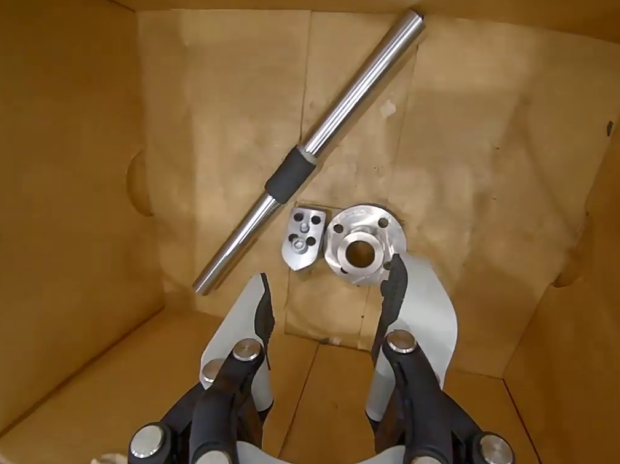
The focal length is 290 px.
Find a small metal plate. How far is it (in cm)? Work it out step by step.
Location: (304, 235)
Endpoints: (295, 271), (310, 207)
Span in pixels = √((310 − 295)² + (271 − 207)²) = 66 px
Physical span ≈ 4.3 cm
Depth = focal length × physical span / span in pixels = 290 × 4.3 / 66 = 18.9 cm
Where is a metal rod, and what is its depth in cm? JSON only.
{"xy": [316, 143], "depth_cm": 17.3}
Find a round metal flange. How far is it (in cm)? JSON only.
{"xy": [377, 231], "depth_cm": 18.7}
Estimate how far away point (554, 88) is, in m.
0.151
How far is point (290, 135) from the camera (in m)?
0.187
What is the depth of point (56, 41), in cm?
13.2
